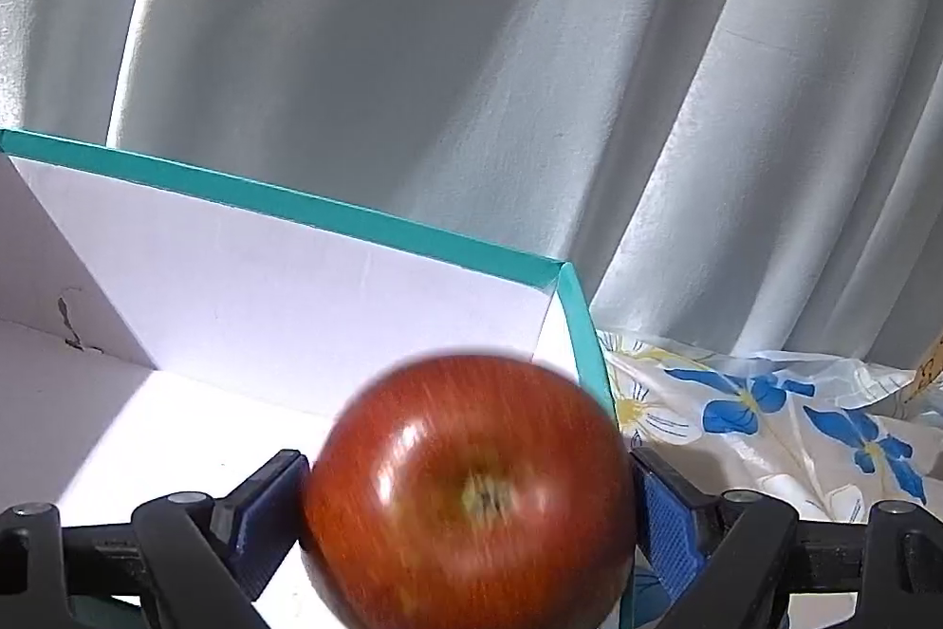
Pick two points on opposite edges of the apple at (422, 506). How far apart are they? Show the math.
Actual span ≈ 5.7 cm
Opposite edges: (303, 506), (635, 506)
Span in pixels = 635 - 303 = 332 px
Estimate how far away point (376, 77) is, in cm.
41.5
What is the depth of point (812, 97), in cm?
40.1
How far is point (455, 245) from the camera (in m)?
0.291
